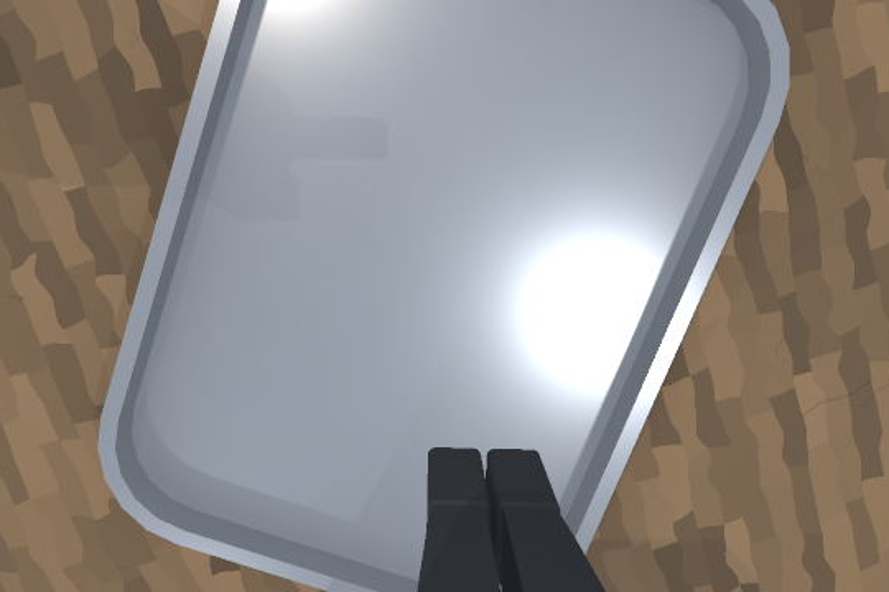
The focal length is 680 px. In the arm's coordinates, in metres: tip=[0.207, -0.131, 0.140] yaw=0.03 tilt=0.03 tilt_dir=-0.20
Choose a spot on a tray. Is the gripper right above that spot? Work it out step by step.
Tray: pixel (425, 262)
Where the gripper would land: (441, 307)
Offset right in the picture ≈ -0.006 m
Offset up in the picture ≈ 0.017 m
Picture right, in the arm's axes = (cos(yaw), sin(yaw)) = (cos(0.03), sin(0.03)) = (1.000, 0.030)
Picture up, in the arm's axes = (-sin(yaw), cos(yaw)) = (-0.030, 1.000)
Move = offset right × picture right + offset up × picture up = -0.006 × (1.000, 0.030) + 0.017 × (-0.030, 1.000) = (-0.007, 0.017) m
Goal = tip + move = (0.207, -0.131) + (-0.007, 0.017) = (0.200, -0.114) m
Length of the move = √((-0.007)² + 0.017²) = 0.018 m
Lined up (within 0.02 m)? 0.018 < 0.02, so yes
